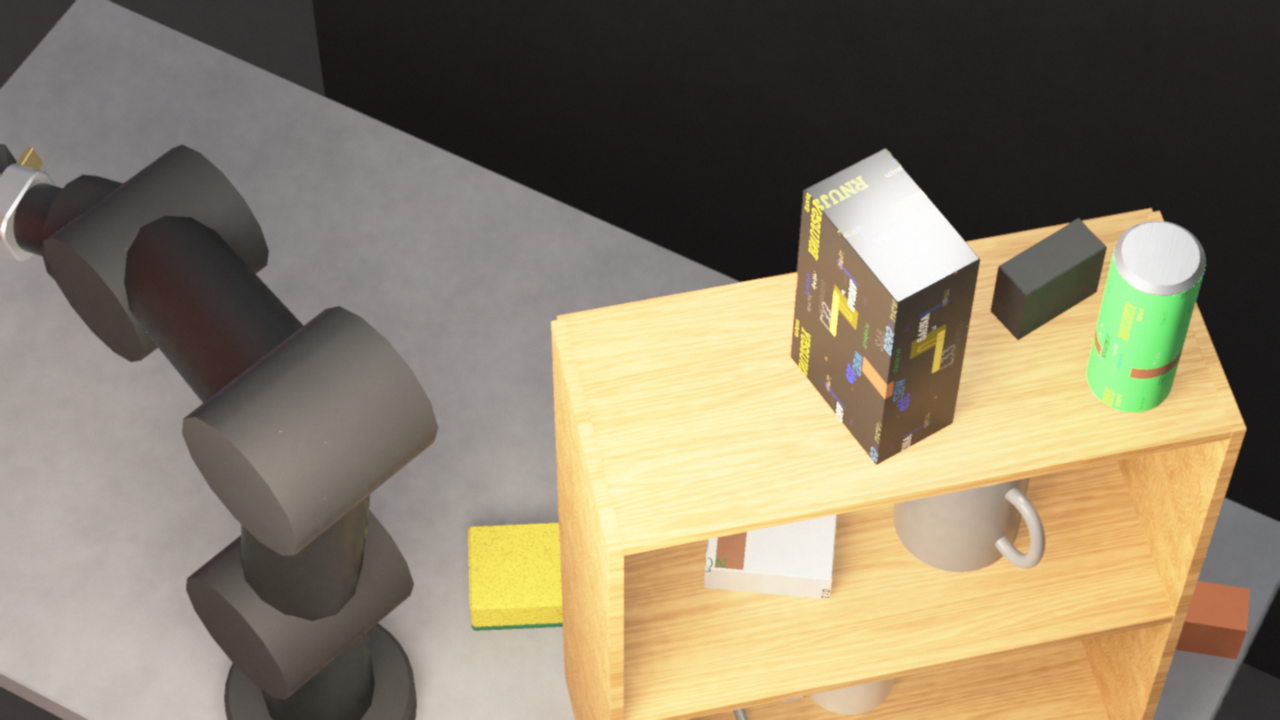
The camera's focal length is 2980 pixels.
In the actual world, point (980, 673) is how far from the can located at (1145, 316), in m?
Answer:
0.6 m
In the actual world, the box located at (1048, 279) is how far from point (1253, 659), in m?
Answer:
1.4 m
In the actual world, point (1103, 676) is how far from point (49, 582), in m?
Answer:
0.8 m
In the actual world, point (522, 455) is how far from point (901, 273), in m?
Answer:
0.7 m
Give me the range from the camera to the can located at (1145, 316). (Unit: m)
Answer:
1.7 m
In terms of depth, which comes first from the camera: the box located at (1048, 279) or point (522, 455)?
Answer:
the box located at (1048, 279)
